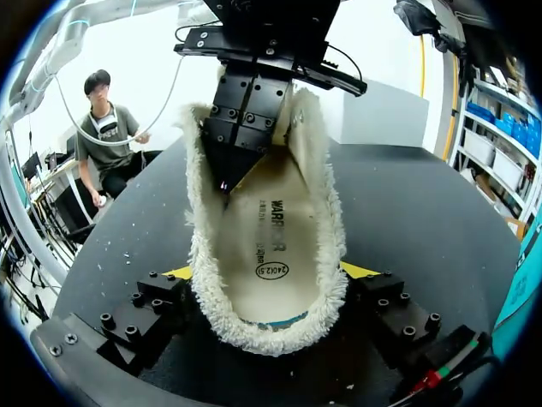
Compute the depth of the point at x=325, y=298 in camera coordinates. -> About 2.8 inches from the camera.
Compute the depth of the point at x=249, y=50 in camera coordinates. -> About 3.1 inches from the camera.
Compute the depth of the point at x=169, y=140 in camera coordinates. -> About 45.1 inches from the camera.
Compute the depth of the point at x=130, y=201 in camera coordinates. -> About 7.6 inches from the camera.
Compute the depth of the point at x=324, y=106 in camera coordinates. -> About 13.9 inches from the camera.
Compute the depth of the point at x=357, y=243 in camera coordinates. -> About 5.2 inches from the camera.
